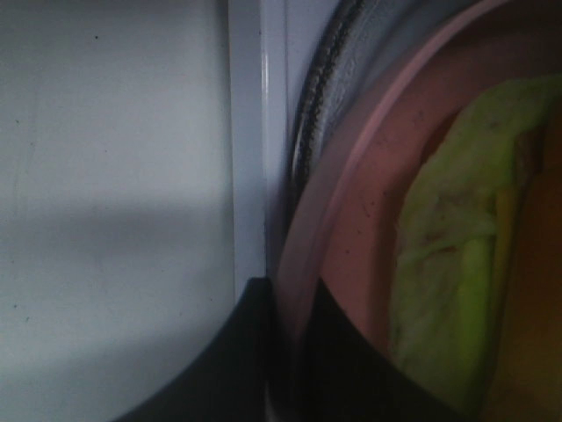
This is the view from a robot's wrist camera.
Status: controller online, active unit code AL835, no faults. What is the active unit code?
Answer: The active unit code is AL835.
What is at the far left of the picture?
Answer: A pale, flat surface with a soft shadow across it.
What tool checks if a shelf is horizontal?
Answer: A spirit level
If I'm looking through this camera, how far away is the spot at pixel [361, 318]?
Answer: 138 mm
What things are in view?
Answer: A pink bowl-like container, a leafy green item, an orange-brown item, a dark rounded rim, a pale flat surface and a dark blurry shape at the bottom.
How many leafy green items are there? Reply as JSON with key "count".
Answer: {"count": 1}
